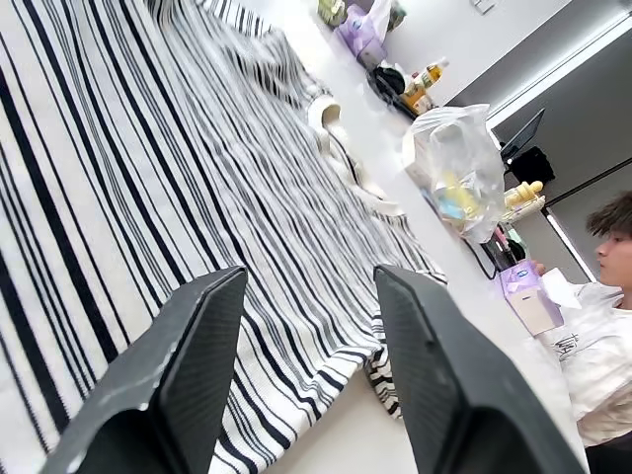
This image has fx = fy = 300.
(1) Should someone behind the camera, looking the same way, grab the tissue box located at 538,313 with their left or right hand to avoid reaching across their body?
Solution: right
(2) Drag the tissue box located at 538,313 horizontally toward the nearest side edge of the frame. Which of its sides is at the back, left or right?
Solution: left
